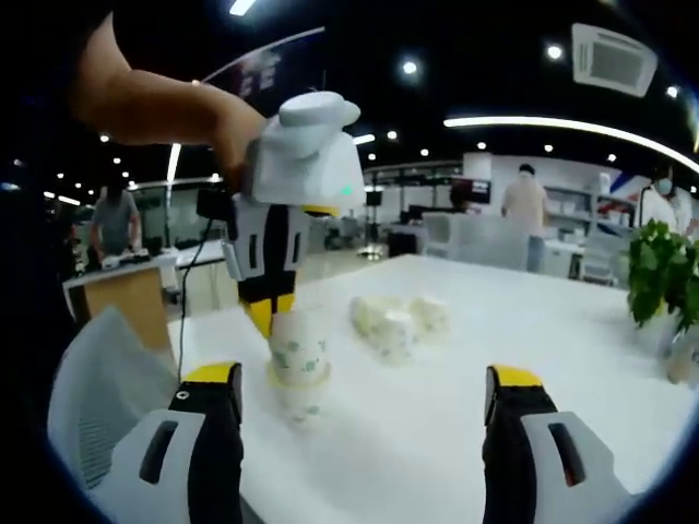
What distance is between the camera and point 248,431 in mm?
201

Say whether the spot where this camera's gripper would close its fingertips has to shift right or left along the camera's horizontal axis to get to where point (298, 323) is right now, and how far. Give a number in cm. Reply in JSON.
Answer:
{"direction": "left", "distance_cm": 6.7}

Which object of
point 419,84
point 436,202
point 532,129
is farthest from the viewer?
point 436,202

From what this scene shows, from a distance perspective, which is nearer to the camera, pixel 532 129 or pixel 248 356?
pixel 248 356

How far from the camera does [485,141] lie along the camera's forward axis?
401.7 centimetres

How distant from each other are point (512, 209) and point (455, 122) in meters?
2.09

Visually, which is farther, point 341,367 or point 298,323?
point 341,367

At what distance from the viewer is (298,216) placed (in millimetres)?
194

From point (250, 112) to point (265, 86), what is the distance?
59.2cm

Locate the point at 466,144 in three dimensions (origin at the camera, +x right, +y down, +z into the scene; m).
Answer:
(2.406, -2.744, 4.334)

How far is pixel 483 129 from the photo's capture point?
3655mm

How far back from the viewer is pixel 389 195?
551.6cm

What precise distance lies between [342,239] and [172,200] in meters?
4.64

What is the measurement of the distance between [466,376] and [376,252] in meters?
4.98

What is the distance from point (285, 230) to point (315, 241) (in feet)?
18.00

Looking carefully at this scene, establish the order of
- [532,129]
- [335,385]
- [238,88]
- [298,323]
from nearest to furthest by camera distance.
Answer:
[298,323] → [335,385] → [238,88] → [532,129]

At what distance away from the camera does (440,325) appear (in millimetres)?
397

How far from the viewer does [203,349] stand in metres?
0.36

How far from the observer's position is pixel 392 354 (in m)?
0.34

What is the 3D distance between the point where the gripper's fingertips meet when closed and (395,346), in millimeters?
226

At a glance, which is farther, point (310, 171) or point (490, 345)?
point (490, 345)

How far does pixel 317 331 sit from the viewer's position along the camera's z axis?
0.21 meters

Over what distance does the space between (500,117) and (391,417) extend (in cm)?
399.4

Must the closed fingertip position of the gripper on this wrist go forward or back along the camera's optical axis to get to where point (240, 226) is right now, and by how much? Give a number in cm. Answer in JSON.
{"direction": "forward", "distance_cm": 2.3}

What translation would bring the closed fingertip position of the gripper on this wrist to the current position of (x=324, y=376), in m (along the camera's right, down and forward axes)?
(-0.048, 0.058, 0.090)

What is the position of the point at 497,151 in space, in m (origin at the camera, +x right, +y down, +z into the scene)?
(3.056, -2.561, 4.055)

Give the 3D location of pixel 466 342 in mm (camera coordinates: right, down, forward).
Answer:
(210, 151, 407)
